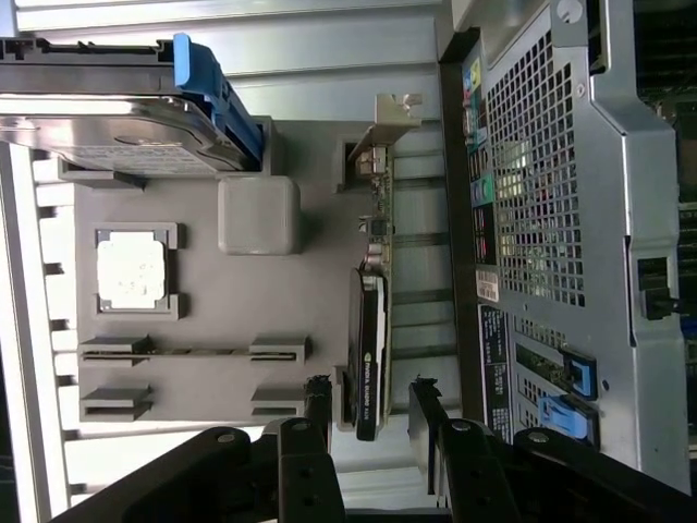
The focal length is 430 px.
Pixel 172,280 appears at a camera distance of 11.6 inches.
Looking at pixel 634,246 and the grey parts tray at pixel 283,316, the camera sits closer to pixel 634,246.
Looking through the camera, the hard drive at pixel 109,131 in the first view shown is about 6.7 inches away.
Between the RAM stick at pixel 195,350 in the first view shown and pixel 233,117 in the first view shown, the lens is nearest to pixel 233,117 in the first view shown.
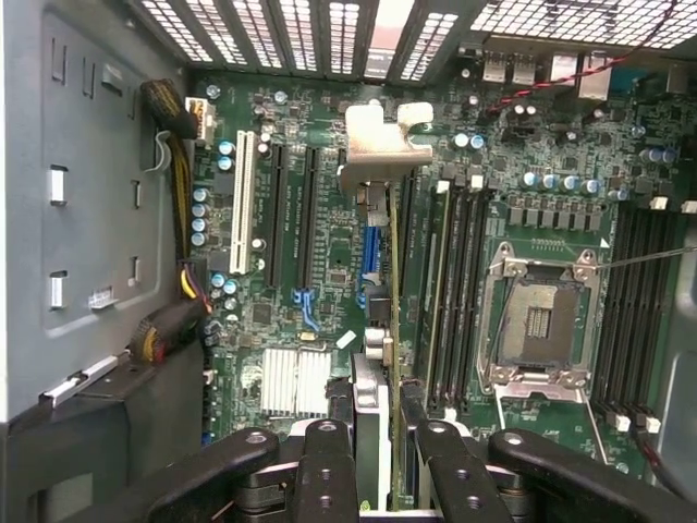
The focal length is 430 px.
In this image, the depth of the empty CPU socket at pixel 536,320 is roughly 11.2 inches.
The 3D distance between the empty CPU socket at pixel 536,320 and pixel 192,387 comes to 8.6 inches.
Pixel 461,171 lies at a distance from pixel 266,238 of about 5.2 inches.
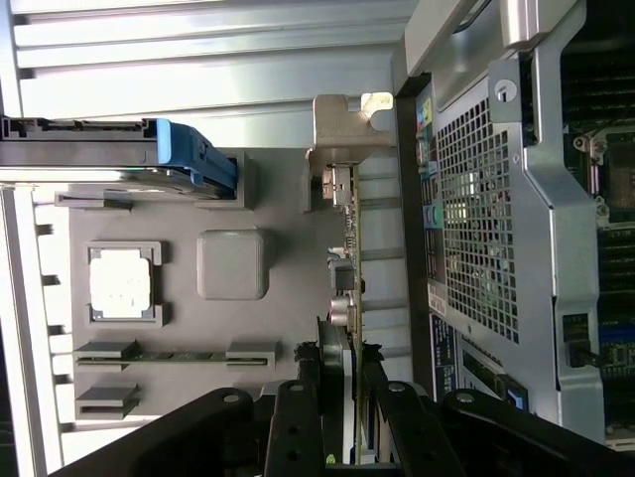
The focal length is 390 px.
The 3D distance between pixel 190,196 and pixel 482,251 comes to 6.7 inches.
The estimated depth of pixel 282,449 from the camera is 2.9 inches.
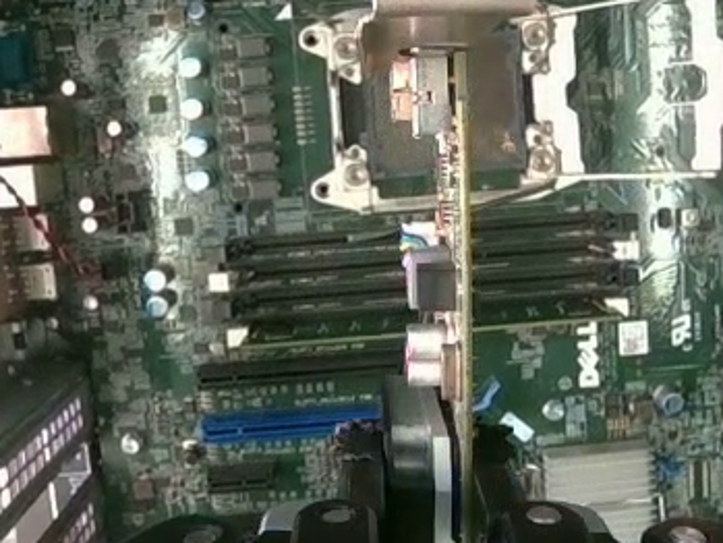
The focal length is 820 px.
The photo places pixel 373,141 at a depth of 11.8 inches.
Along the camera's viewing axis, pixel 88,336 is 12.5 inches out.
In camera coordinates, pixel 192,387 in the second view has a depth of 9.4 inches.
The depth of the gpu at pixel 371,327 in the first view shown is 8.8 inches.
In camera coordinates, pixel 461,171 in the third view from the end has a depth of 10.7 inches.
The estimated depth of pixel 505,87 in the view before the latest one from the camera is 5.9 inches.
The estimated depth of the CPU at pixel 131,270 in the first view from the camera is 11.0 inches.
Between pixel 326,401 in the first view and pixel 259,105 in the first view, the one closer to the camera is pixel 326,401 in the first view.
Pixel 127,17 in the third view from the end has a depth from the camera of 7.5 inches.
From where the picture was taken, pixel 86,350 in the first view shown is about 10.6 inches away.
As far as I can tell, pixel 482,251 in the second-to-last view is 7.7 inches from the camera.
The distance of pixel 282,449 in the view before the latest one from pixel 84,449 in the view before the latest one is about 12.9 inches.
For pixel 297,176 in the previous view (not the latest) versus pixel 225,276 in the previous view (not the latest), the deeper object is pixel 297,176 in the previous view (not the latest).
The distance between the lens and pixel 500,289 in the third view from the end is 11.0 inches.
